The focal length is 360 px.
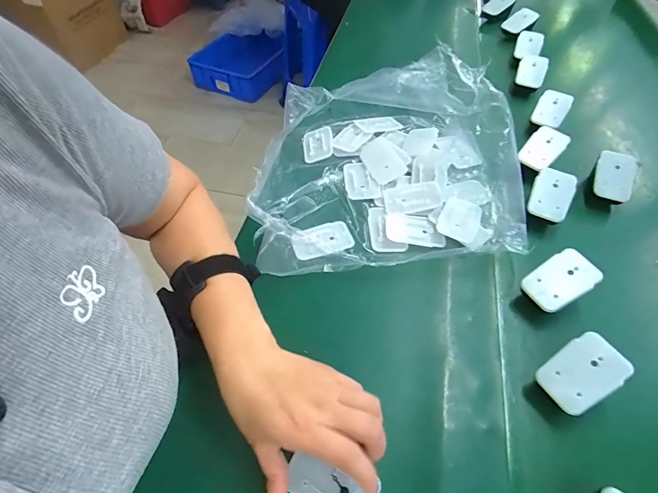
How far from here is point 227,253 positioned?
13.37 inches

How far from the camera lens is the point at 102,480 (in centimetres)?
18.1

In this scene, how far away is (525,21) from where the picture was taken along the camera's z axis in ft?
2.249

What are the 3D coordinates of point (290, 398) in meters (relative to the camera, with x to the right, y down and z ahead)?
(-0.028, 0.112, 0.266)

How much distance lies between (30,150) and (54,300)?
7.6 cm

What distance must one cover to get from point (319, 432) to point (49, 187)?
22.2cm

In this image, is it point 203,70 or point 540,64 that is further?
point 203,70

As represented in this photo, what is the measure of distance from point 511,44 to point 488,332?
1.901ft

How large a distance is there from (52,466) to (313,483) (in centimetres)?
18.1

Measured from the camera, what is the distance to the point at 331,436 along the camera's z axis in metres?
0.252

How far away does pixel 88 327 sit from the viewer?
0.185 m

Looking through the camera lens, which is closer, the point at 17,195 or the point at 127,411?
the point at 17,195

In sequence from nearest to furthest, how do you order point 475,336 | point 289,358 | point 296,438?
point 296,438
point 289,358
point 475,336

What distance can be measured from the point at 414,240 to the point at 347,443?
23.5 cm

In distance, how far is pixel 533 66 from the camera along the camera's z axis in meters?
0.560

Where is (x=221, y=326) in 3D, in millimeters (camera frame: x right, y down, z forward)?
(-88, 66, 294)

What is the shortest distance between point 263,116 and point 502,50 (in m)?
1.217

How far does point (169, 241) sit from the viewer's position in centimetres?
33.0

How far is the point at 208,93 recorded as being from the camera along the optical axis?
1.832 m

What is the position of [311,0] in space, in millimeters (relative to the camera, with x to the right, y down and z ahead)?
(-57, -776, 1135)

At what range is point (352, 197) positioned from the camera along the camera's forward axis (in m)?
0.459

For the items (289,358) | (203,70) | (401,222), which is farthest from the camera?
(203,70)

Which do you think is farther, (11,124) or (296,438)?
(296,438)
